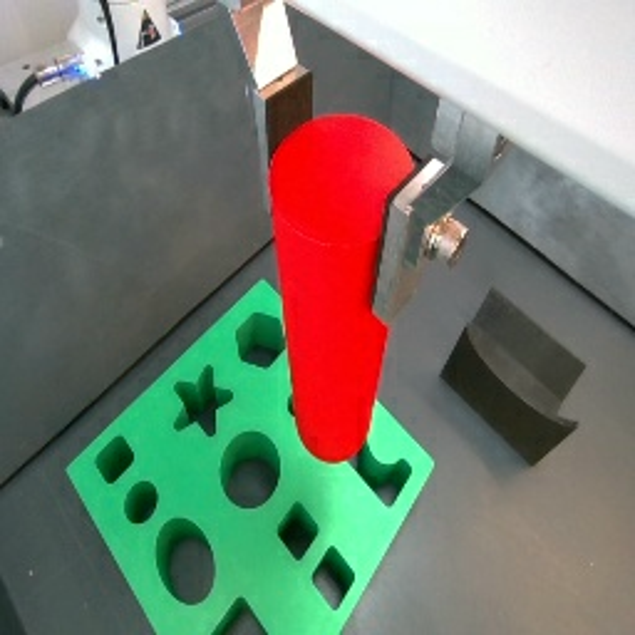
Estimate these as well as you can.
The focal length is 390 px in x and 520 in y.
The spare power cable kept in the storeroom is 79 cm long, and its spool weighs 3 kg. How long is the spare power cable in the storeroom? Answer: 79 cm
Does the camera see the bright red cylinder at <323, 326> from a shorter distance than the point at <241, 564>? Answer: Yes.
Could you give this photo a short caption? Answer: A metal gripper holds a red cylinder above a green board with shaped holes.
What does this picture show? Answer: A gripper is holding a red cylinder over a green shape-sorting board on a dark grey surface, with a dark curved block lying to the right.
